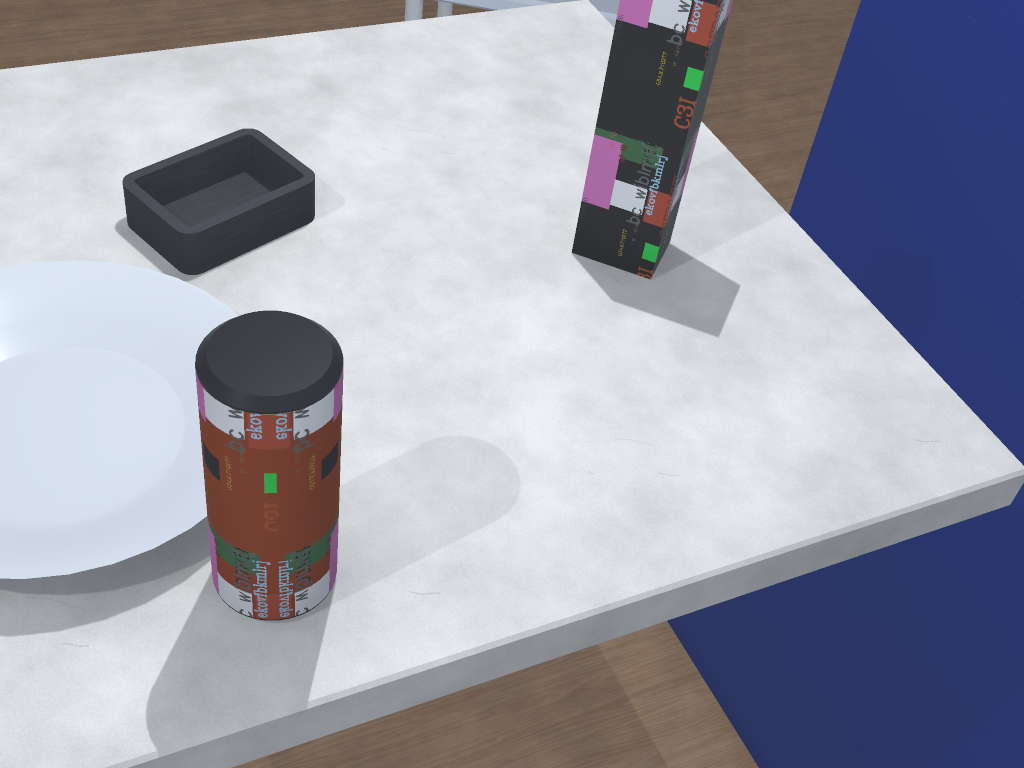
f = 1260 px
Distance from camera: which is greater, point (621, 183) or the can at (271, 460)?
Point (621, 183), it's more distant.

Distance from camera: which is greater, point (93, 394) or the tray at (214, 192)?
The tray at (214, 192), it's more distant.

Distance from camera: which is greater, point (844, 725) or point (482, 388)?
Point (844, 725), it's more distant.

